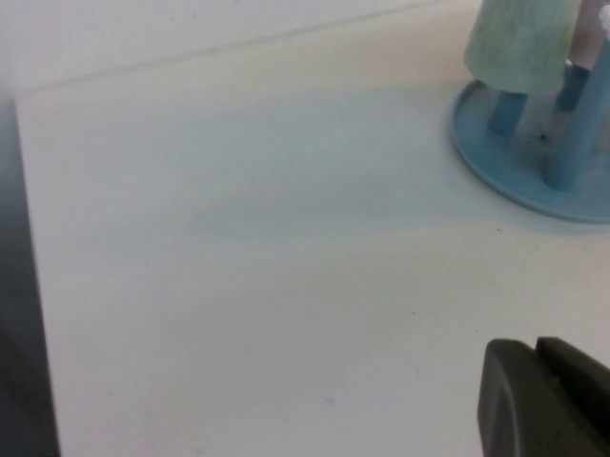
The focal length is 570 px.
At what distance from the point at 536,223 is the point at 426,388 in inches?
6.56

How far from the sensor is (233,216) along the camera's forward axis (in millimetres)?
443

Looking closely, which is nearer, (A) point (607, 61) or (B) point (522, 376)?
(B) point (522, 376)

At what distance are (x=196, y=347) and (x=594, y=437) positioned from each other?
1.050 feet

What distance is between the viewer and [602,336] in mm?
380

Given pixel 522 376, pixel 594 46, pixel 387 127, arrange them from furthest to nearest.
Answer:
pixel 387 127
pixel 594 46
pixel 522 376

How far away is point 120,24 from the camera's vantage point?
0.526m

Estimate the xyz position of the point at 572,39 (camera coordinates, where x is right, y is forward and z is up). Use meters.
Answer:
(0.201, 0.430, 0.146)

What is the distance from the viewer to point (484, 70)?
44.7cm

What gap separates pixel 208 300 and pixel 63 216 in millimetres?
139

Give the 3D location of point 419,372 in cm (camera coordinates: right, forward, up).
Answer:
(7.5, 36.4, -8.6)

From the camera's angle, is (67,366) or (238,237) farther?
(238,237)

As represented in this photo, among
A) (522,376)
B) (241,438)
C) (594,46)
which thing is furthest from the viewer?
(594,46)

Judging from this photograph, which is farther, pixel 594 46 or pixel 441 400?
pixel 594 46

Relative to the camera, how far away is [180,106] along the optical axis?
0.522 metres

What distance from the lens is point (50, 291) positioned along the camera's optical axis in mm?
400

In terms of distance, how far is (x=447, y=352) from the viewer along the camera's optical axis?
0.373m

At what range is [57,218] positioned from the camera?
440 mm

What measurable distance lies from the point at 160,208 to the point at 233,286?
0.311 ft

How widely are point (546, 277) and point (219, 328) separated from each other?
231 mm

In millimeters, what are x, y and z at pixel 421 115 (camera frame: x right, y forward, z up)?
(108, 516, 108)

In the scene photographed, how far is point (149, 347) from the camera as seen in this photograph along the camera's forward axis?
37.4 centimetres

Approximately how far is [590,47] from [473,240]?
0.168 m
